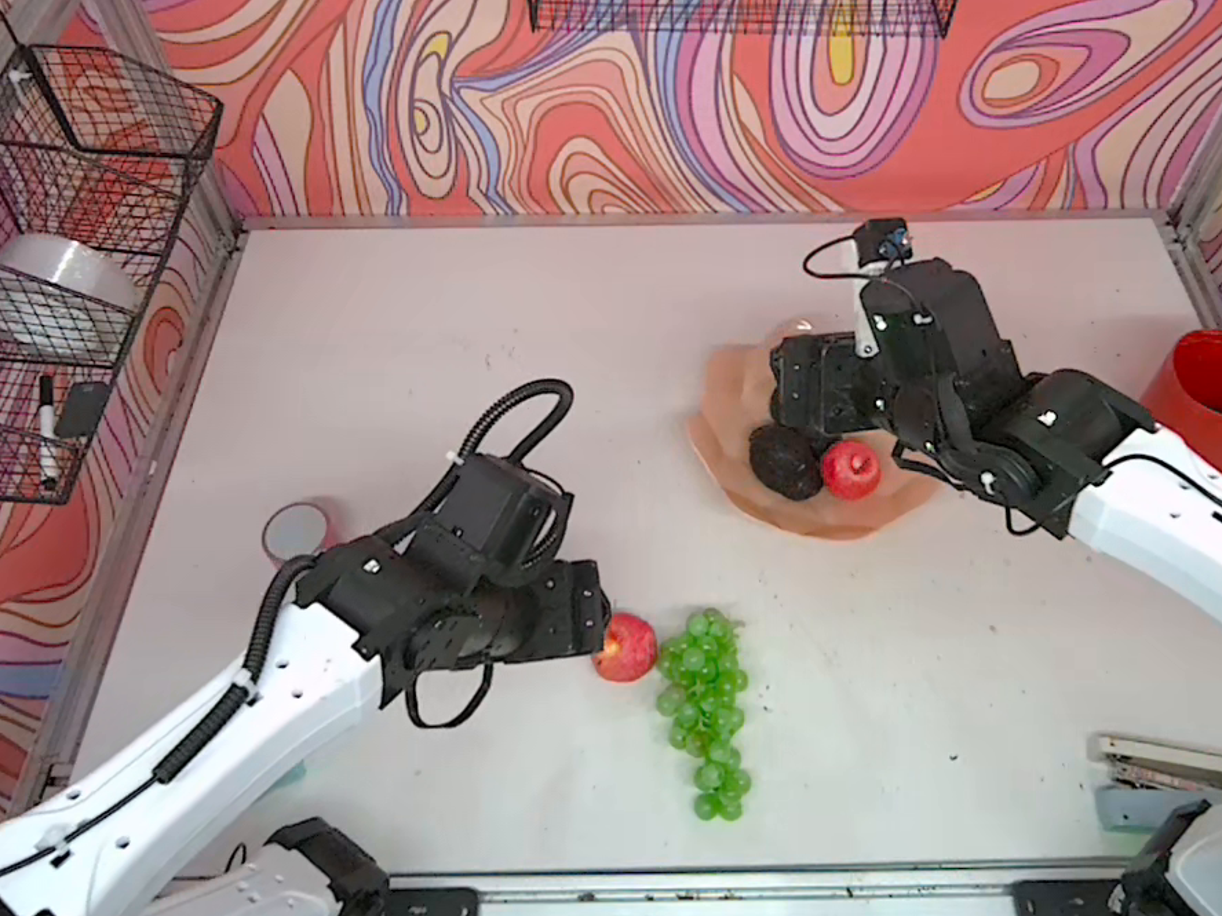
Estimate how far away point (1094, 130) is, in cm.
120.2
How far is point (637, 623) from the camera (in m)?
0.87
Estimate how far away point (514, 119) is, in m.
1.17
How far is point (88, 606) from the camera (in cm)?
96.9
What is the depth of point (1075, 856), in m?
0.80
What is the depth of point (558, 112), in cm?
116.6
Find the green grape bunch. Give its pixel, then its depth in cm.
(700, 665), 82.2 cm
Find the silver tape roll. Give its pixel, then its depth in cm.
(47, 296), 71.2 cm
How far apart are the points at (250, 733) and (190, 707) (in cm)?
3.2
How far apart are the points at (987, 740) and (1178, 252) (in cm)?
69.3
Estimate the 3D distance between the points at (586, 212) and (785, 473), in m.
0.48
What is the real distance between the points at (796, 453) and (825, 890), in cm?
35.6
